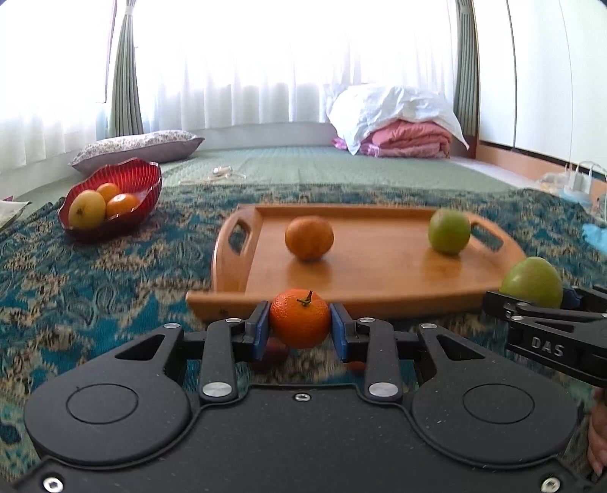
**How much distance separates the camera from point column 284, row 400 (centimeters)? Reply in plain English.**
I'd estimate 5.8 centimetres.

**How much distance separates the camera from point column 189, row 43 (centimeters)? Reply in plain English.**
I'd estimate 133.4 centimetres.

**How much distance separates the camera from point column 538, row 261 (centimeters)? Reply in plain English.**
I'd estimate 16.2 centimetres.

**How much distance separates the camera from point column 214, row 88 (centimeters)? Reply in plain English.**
I'd estimate 148.3 centimetres.

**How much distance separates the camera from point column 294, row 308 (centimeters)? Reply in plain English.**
I'd estimate 12.7 centimetres.

